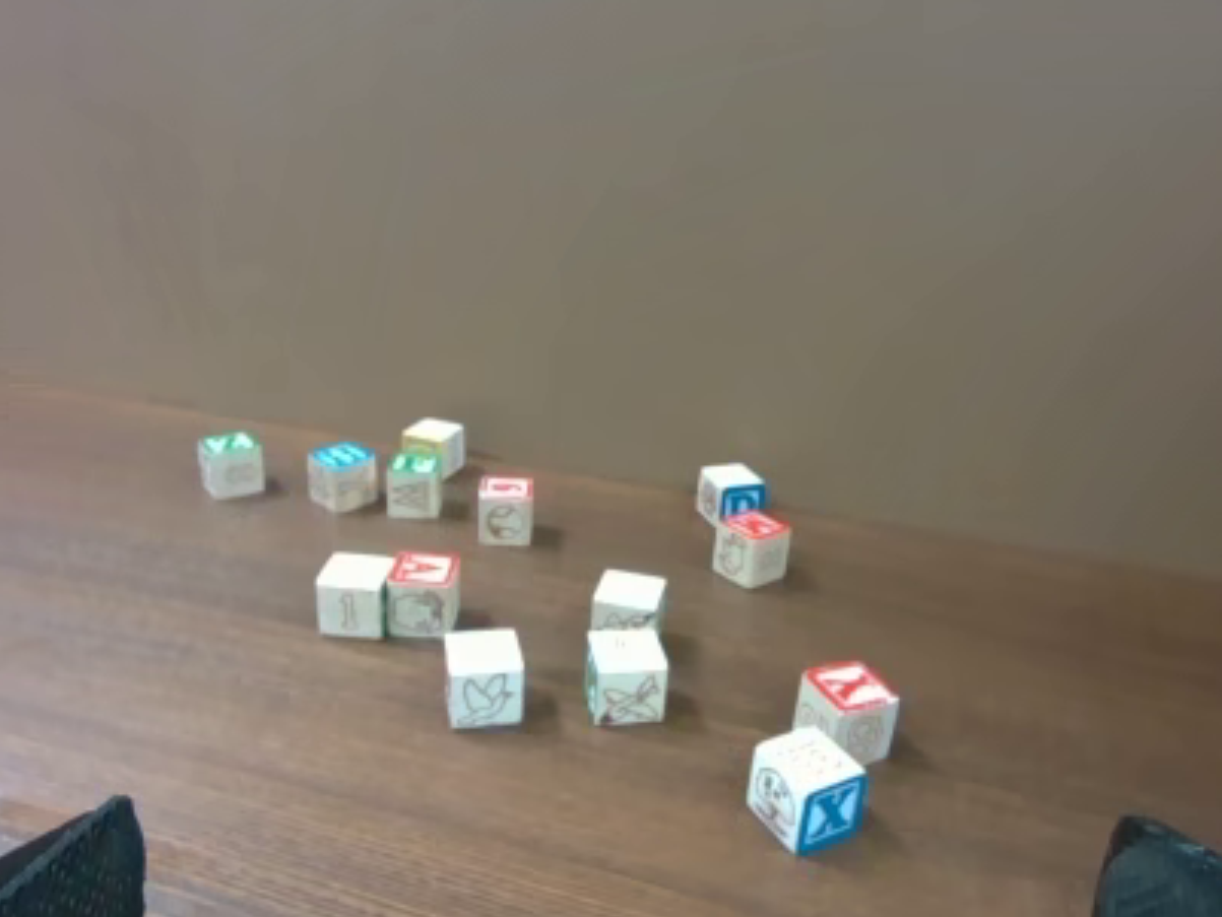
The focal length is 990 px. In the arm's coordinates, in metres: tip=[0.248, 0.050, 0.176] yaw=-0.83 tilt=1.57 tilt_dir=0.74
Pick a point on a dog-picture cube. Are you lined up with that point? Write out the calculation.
Dog-picture cube: pixel (851, 705)
Going straight down, the gripper lands: below the picture
Gap right in the picture ≈ 0.102 m
Gap up in the picture ≈ 0.252 m
Picture right, in the arm's axes = (cos(yaw), sin(yaw)) = (cos(-0.83), sin(-0.83)) = (0.675, -0.738)
Picture up, in the arm's axes = (-sin(yaw), cos(yaw)) = (0.738, 0.675)
Move = gap right × picture right + gap up × picture up = 0.102 × (0.675, -0.738) + 0.252 × (0.738, 0.675) = (0.255, 0.095) m
New position = tip + move = (0.248, 0.050) + (0.255, 0.095) = (0.503, 0.145) m
Length of the move = √(0.255² + 0.095²) = 0.272 m
Lined up (within 0.02 m)? 0.272 ≥ 0.02, so no
